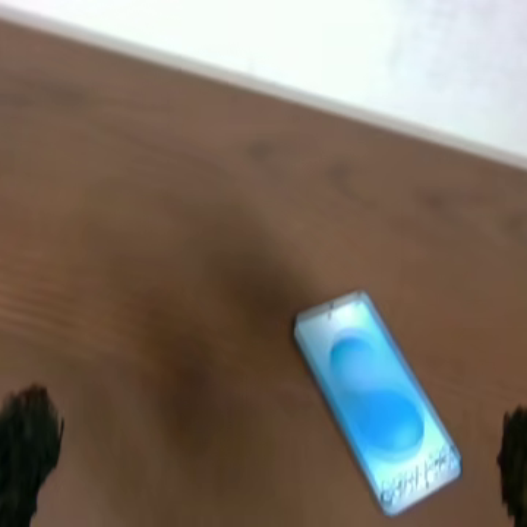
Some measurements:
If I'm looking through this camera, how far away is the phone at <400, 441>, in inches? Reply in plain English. The camera sees the phone at <400, 441> at a depth of 13.8 inches.
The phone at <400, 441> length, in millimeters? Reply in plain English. Measured end to end, the phone at <400, 441> is approximately 160 millimeters.
